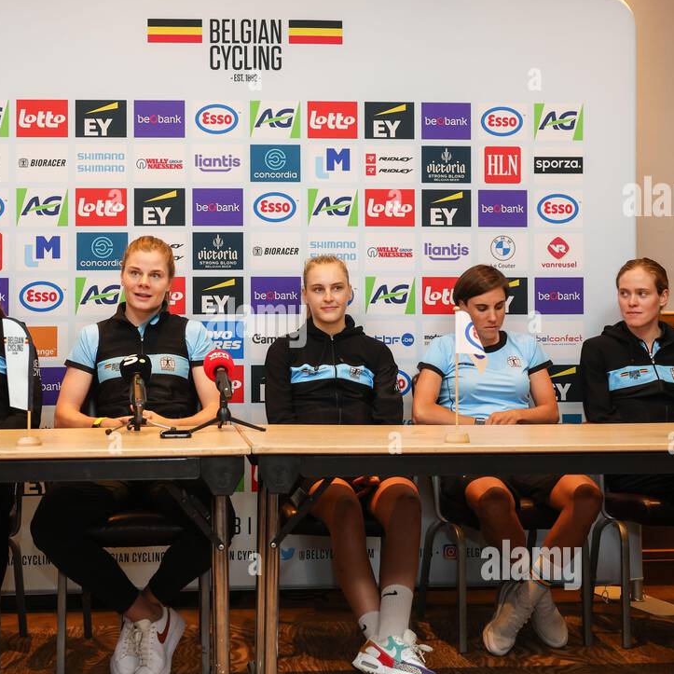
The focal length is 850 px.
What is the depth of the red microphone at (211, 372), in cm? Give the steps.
Edge pixels: (203, 359), (232, 396)
Physical size parallel to the image plane ~ 16.4 cm
Size in the image = sqrt((232 - 203)**2 + (396 - 359)**2) = 47 px
Distance = focal length * physical size / size in the image = 850 * 16.4 / 47 = 296.6 cm
